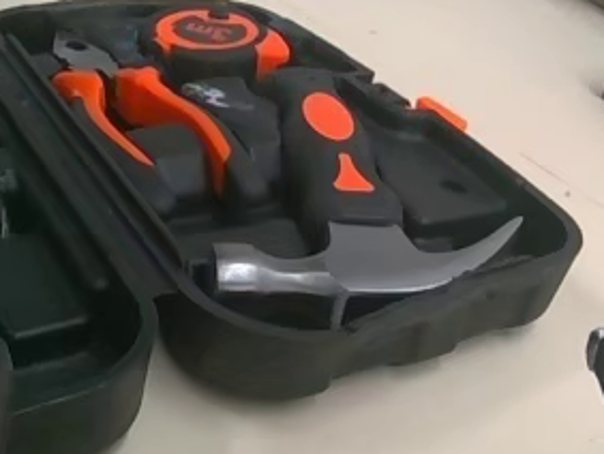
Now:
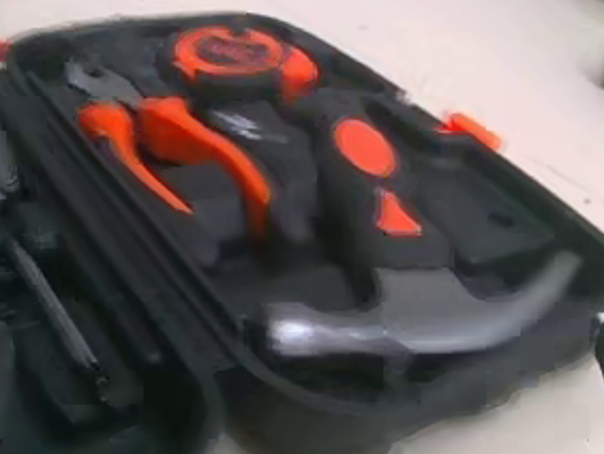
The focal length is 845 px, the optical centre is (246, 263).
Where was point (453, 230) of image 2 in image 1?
[405, 192]
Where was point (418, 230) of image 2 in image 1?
[371, 189]
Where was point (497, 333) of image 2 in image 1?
[436, 279]
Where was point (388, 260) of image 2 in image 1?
[339, 214]
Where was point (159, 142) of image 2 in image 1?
[131, 106]
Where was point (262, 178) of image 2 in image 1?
[225, 140]
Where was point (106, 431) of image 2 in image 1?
[44, 347]
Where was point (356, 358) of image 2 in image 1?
[298, 298]
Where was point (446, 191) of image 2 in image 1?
[414, 164]
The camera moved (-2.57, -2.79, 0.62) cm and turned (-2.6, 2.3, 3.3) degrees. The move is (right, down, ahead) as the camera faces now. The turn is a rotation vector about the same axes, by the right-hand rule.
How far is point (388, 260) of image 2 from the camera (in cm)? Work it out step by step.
In image 1: (339, 214)
Lens distortion: small
With the camera's turn undone = (339, 214) rotated by (2.6, -2.3, -3.3) degrees = (301, 171)
Shift in y = 171 - 260 = -89 px
Pixels from centre = 171 - 263 = -92 px
Depth = (focal length * move down - pixels from centre * move ahead) / shift = (845 * (-2.79) - (-92) * 0.62) / (-89) = (-2357.55 - (-57.04)) / (-89) = -2300.51 / (-89) = 25.8 cm
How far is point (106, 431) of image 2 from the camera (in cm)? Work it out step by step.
In image 1: (44, 347)
Lens distortion: small
With the camera's turn undone = (44, 347) rotated by (2.6, -2.3, -3.3) degrees = (13, 322)
Shift in y = 322 - 431 = -109 px
Pixels from centre = 322 - 263 = 59 px
Depth = (focal length * move down - pixels from centre * move ahead) / shift = (845 * (-2.79) - 59 * 0.62) / (-109) = (-2357.55 - 36.58) / (-109) = -2394.13 / (-109) = 22.0 cm
